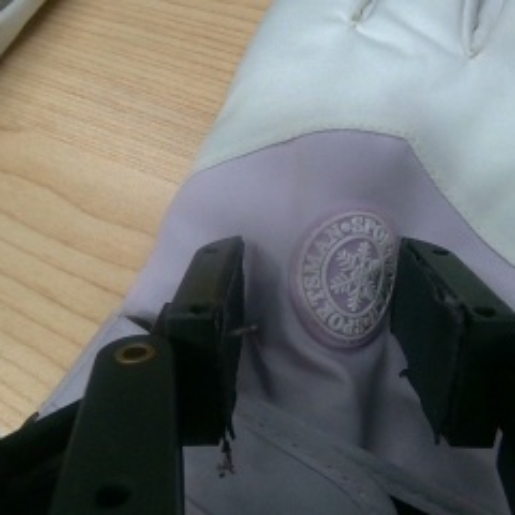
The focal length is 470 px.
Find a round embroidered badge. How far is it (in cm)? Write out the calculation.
Position in the image: (348, 252)
Endpoints: (336, 345), (353, 211)
Apparent span = √((353 - 336)² + (345 - 211)²) = 135 px
True span ≈ 2.8 cm
Distance = focal length × true span / apparent span = 470 × 2.8 / 135 = 9.7 cm
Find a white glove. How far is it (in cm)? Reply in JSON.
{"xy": [430, 123], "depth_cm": 10.7}
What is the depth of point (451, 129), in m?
0.108
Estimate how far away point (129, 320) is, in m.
0.103
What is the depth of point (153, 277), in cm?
10.7
